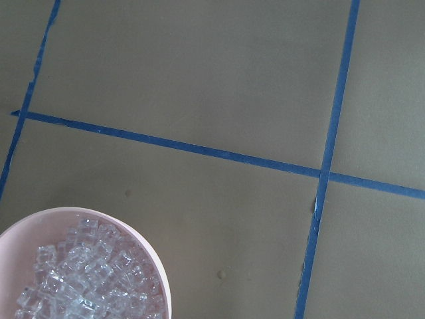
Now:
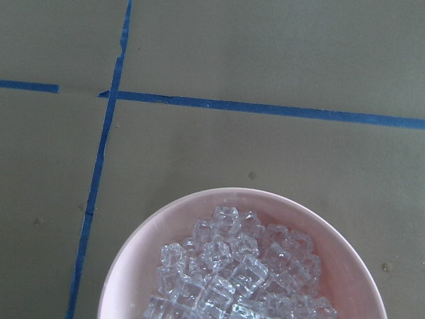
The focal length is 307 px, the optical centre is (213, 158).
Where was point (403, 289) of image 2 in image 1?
[231, 293]
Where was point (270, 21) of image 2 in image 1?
[158, 65]
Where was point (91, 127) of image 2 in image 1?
[1, 140]
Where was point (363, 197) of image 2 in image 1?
[211, 218]
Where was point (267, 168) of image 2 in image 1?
[140, 188]
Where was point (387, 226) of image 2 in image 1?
[226, 243]
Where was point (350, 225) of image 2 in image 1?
[198, 239]
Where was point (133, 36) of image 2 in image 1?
[45, 65]
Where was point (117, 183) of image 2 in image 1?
[18, 190]
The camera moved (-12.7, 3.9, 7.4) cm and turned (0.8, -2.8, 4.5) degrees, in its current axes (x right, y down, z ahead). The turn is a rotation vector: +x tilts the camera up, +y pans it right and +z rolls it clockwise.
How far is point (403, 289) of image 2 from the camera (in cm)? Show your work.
Match in image 1: (231, 293)
Lens distortion: small
Corrected for the turn = (231, 293) rotated by (-0.8, 2.8, -4.5) degrees = (257, 296)
Parallax in x = 257 − 403 = -146 px
Pixels from centre = 257 − 213 = 44 px
Depth = (focal length × move right − pixels from centre × move ahead) ÷ parallax = (307 × (-12.7) − 44 × 7.4) ÷ (-146) = (-3898.9 − 325.6) ÷ (-146) = -4224.5 ÷ (-146) = 28.9 cm
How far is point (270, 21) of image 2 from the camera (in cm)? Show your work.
Match in image 1: (158, 65)
Lens distortion: small
Corrected for the turn = (158, 65) rotated by (-0.8, 2.8, -4.5) degrees = (167, 74)
Parallax in x = 167 − 270 = -103 px
Pixels from centre = 167 − 213 = -46 px
Depth = (focal length × move right − pixels from centre × move ahead) ÷ parallax = (307 × (-12.7) − (-46) × 7.4) ÷ (-103) = (-3898.9 − (-340.4)) ÷ (-103) = -3558.5 ÷ (-103) = 34.5 cm
